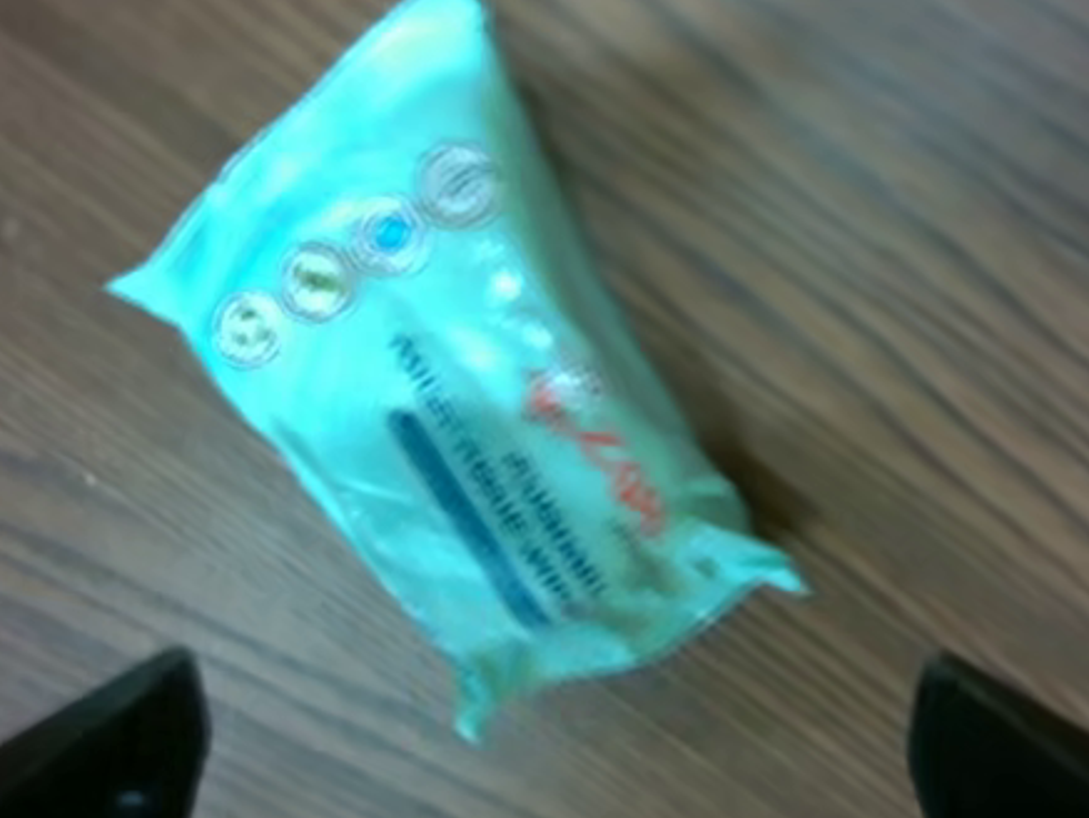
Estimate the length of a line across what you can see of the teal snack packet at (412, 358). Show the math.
Real span: about 11.7 cm
Endpoints: (279, 117), (589, 675)
Apparent span = sqrt((589 - 279)^2 + (675 - 117)^2) = 638 px
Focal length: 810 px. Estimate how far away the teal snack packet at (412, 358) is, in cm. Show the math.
Distance = focal length * real span / apparent span = 810 * 11.7 / 638 = 14.9 cm
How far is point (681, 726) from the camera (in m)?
0.187
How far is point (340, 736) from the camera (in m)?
0.200
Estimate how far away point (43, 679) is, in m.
0.209
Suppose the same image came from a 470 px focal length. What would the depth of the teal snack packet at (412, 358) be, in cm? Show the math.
Distance = focal length * real span / apparent span = 470 * 11.7 / 638 = 8.6 cm
